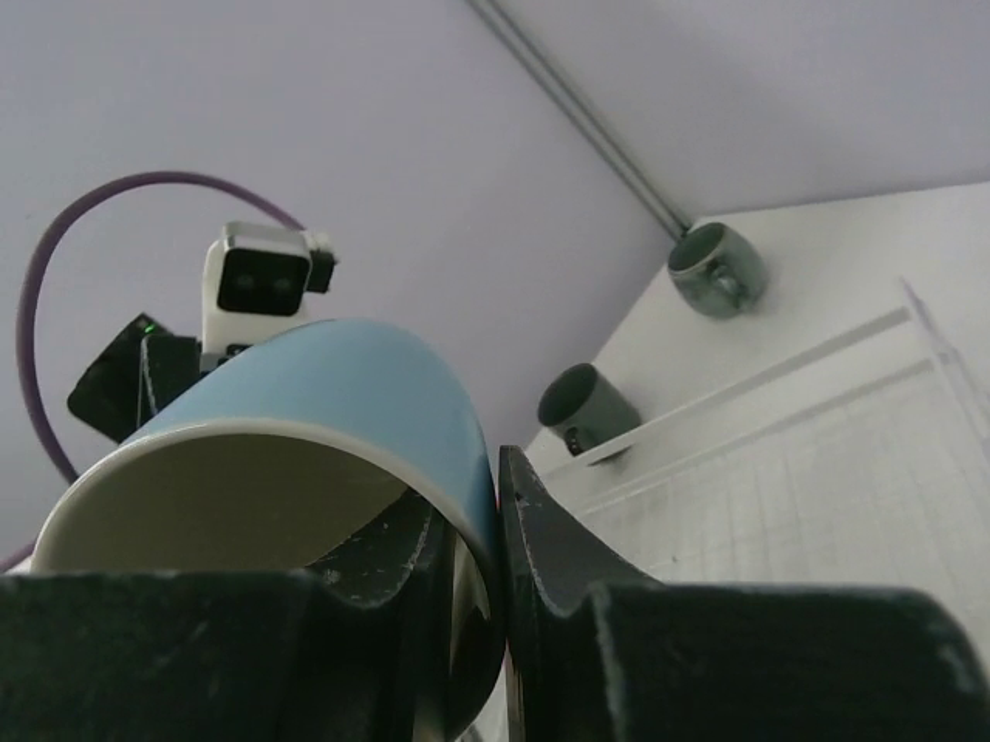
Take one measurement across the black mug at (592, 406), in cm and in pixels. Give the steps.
Physical span ≈ 8.2 cm
Edge pixels: (562, 437), (613, 386)
Span in the image = √((613 − 562)² + (437 − 386)²) = 72 px
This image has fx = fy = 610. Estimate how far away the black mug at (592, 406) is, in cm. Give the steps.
Depth = focal length × physical span ÷ span in the image = 610 × 8.2 ÷ 72 = 69.5 cm
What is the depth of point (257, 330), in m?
0.31
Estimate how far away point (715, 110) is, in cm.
71.8
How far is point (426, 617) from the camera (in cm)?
7.2
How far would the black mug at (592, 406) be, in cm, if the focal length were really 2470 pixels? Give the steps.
Depth = focal length × physical span ÷ span in the image = 2470 × 8.2 ÷ 72 = 281.3 cm
